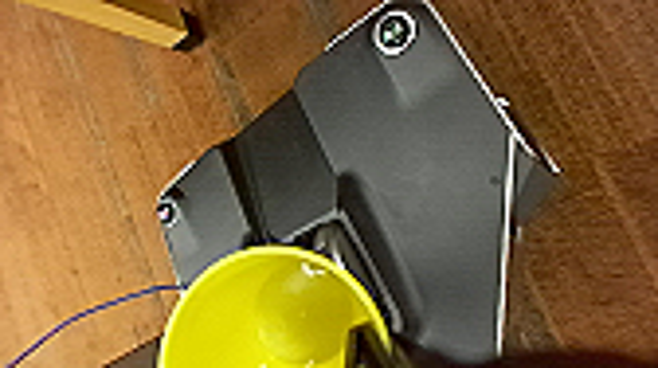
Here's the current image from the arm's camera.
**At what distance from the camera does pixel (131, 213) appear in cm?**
123.1

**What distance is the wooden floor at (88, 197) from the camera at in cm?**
134.8

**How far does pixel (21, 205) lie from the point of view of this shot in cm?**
160.9

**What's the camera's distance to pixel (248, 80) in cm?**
92.0

